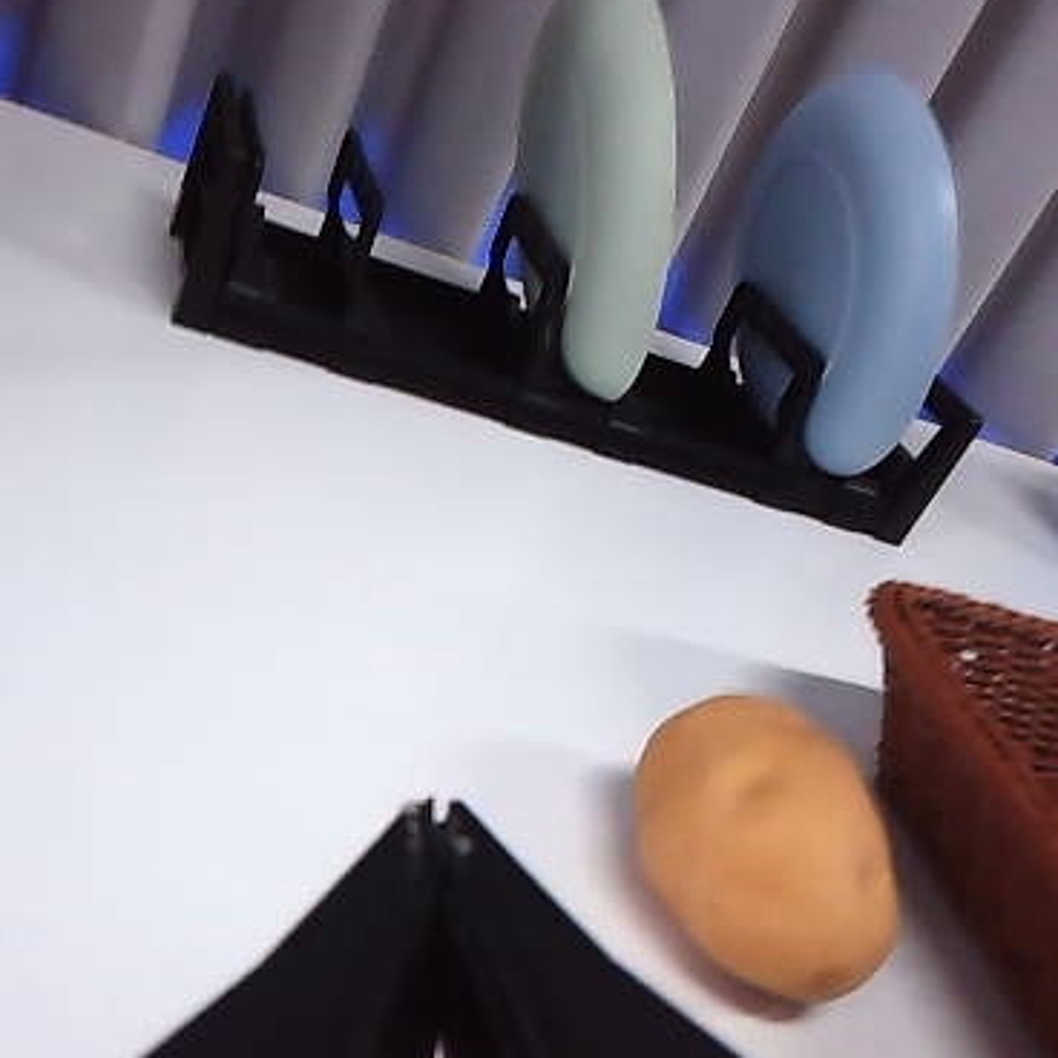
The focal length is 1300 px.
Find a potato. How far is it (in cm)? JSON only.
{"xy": [763, 838], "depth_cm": 33.0}
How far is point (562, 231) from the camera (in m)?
0.60
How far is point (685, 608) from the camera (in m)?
0.54
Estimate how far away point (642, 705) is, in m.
0.46
